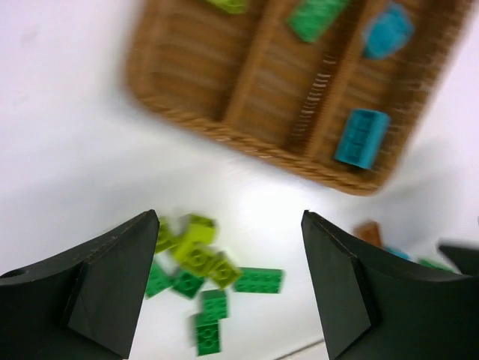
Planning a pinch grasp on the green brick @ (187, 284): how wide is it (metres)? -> My estimate is 0.033 m.
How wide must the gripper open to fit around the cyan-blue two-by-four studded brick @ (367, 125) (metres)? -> 0.042 m
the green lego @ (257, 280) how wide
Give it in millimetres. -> Around 32 mm across.
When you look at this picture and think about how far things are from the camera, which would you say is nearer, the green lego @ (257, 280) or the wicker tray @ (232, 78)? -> the wicker tray
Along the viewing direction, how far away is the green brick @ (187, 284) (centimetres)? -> Close to 35.0 cm.
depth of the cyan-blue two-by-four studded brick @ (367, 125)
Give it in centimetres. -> About 32.8 cm.
